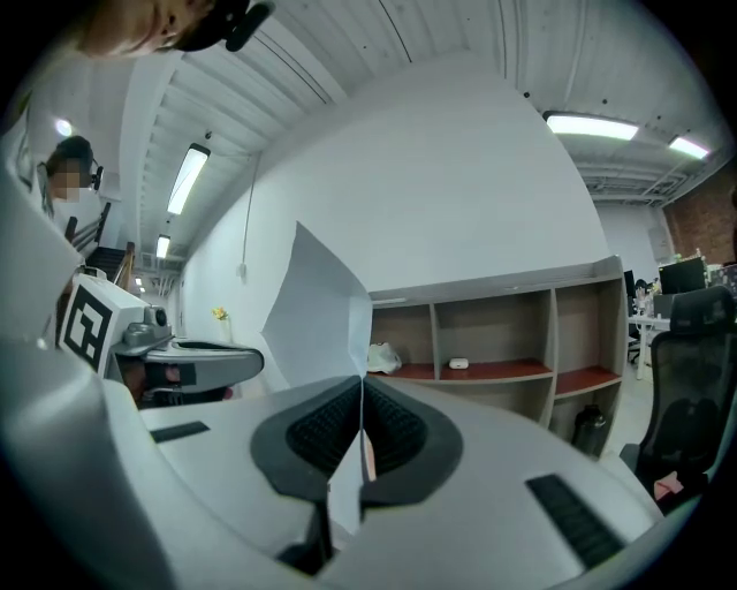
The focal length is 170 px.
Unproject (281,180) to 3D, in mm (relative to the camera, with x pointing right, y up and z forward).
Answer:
(-613, 790, 1041)

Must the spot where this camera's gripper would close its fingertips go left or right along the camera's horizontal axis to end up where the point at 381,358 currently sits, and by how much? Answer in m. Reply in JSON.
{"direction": "right", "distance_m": 0.048}

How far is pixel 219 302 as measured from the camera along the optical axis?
143.1cm

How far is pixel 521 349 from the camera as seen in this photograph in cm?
41.3

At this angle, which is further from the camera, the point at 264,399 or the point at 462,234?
the point at 462,234

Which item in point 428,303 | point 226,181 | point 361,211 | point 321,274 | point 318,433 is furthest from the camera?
point 226,181

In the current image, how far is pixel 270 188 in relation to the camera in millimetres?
1106

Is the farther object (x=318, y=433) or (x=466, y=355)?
(x=466, y=355)

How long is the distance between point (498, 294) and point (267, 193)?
1515 mm

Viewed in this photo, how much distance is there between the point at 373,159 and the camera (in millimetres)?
699

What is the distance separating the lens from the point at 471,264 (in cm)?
50.7

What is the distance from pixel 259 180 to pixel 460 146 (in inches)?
59.86

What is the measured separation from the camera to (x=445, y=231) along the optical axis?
550 mm

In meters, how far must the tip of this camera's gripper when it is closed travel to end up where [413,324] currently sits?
0.50

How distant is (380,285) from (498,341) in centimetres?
44.0

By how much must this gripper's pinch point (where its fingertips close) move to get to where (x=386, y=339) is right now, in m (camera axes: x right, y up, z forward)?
(0.074, -0.121, 0.512)

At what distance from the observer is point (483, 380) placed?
1.184 feet

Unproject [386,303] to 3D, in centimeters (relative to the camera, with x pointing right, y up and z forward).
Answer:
(5.3, -3.5, 49.7)

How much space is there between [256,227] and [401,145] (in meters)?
1.12

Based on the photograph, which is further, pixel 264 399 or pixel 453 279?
pixel 453 279

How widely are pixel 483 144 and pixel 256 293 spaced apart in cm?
146.2

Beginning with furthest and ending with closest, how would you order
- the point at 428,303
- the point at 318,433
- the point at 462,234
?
the point at 462,234
the point at 428,303
the point at 318,433

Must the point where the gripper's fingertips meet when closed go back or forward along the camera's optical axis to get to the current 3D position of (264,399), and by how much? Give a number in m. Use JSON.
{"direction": "back", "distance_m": 0.041}

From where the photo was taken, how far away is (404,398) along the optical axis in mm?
75

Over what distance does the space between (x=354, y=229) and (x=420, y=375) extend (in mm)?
606

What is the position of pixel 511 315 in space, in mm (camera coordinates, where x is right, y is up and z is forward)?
(435, -71, 436)

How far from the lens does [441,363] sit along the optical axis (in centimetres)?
47.7
